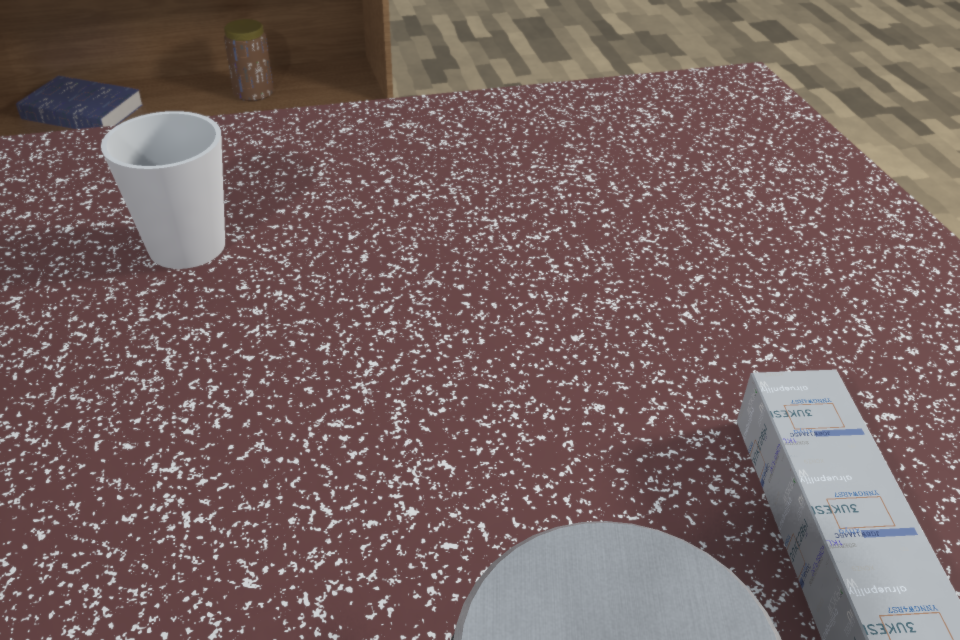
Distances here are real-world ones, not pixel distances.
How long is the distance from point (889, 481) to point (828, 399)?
2.01 inches

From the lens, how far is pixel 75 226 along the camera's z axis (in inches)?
23.34

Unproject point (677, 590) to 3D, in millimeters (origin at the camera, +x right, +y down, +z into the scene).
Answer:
(47, 65, 217)

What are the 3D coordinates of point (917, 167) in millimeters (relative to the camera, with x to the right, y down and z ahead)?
(1056, -368, 2189)

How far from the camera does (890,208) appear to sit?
62.6cm

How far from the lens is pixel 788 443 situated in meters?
0.410

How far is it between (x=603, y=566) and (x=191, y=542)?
0.248 metres

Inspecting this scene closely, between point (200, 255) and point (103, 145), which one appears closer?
point (103, 145)

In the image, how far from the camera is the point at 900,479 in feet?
1.452

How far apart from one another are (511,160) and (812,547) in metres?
0.374

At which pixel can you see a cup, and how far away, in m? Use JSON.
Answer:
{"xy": [175, 191], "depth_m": 0.518}

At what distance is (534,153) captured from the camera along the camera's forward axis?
2.213 feet

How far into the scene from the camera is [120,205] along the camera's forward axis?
61.2cm

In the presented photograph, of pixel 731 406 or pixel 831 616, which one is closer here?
pixel 831 616

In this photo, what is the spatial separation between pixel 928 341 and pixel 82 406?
46.7cm

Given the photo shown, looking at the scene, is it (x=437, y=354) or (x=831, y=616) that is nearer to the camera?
(x=831, y=616)

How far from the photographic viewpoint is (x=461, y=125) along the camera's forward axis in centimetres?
70.5

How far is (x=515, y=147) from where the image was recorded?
0.681 m
